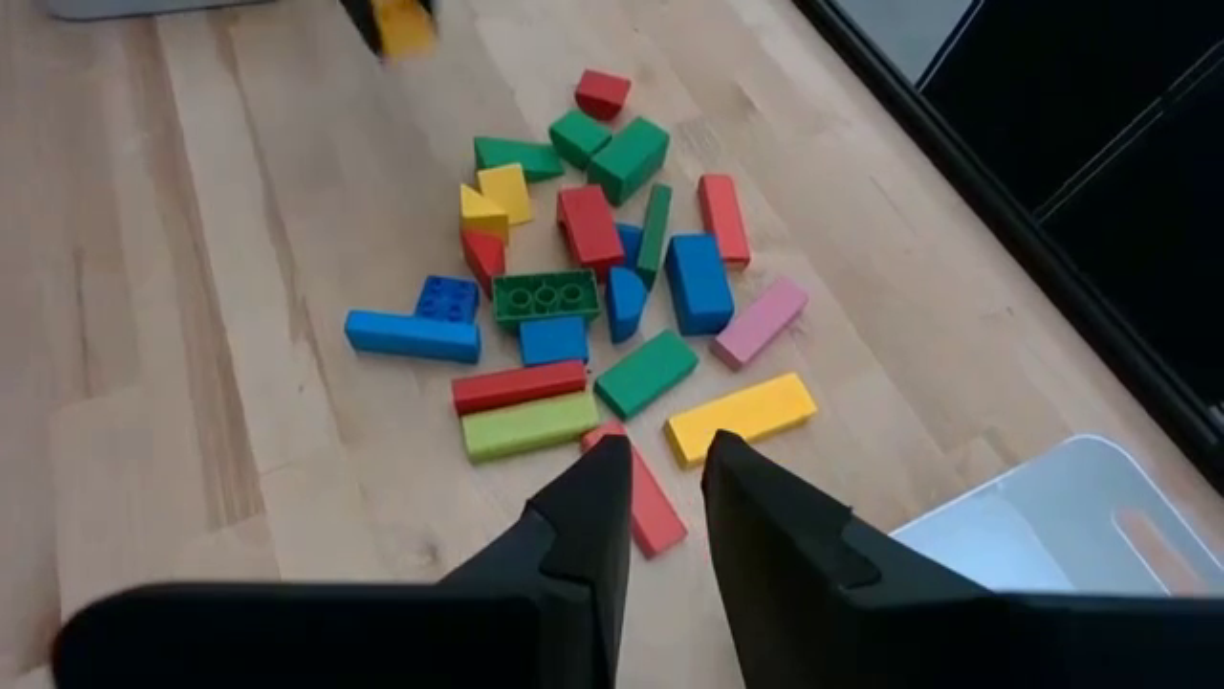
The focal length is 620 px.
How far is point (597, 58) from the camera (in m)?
0.524
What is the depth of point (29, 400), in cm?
33.7
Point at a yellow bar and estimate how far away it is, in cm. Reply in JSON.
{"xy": [771, 404], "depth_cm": 37.2}
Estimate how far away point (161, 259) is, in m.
0.387
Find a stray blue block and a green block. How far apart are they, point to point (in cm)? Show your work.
Stray blue block: pixel (385, 333), depth ≈ 35.5 cm
Green block: pixel (660, 362), depth ≈ 37.8 cm
Difference across the image ≈ 16.1 cm
Depth difference = 37.8 - 35.5 = 2.3 cm
Distance = sqrt(difference across the image^2 + depth difference^2) = sqrt(16.1^2 + 2.3^2) = 16.3 cm
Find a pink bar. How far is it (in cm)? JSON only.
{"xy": [767, 316], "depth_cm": 40.3}
